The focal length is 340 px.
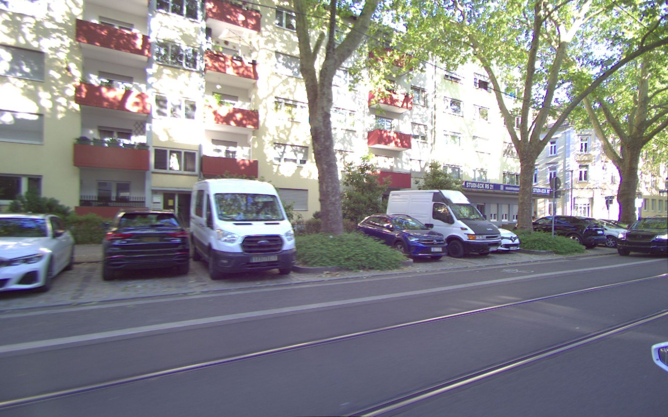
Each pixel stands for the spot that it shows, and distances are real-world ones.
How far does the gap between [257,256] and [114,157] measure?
13140 mm

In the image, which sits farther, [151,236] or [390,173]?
[390,173]

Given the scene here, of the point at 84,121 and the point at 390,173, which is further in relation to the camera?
the point at 390,173

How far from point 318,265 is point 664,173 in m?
69.0

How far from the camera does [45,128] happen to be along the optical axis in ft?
51.7

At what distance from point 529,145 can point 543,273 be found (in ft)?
32.2

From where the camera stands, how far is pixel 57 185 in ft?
52.5

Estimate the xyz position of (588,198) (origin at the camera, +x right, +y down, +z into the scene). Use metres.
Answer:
(31.59, -1.53, 42.96)

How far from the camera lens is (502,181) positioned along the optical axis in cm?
3075

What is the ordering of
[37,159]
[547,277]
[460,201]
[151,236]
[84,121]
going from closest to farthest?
[151,236] → [547,277] → [460,201] → [37,159] → [84,121]

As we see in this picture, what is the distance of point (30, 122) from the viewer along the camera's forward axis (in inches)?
614

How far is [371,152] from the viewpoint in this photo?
22255mm

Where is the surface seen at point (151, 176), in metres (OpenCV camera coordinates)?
(-9.75, -1.75, 18.06)

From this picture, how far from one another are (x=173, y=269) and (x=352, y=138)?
17757mm

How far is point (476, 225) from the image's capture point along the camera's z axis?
1263cm

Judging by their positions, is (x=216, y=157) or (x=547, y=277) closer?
(x=547, y=277)

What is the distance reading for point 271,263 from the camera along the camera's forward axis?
768 cm

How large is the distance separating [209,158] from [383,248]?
486 inches

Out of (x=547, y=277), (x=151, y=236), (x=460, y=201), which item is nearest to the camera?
(x=151, y=236)

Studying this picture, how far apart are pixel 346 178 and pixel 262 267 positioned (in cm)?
1422

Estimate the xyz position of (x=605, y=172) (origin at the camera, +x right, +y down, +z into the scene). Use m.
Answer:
(34.61, -4.83, 44.11)

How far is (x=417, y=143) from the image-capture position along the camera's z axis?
27.6 meters

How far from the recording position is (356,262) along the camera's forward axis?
9.55 m
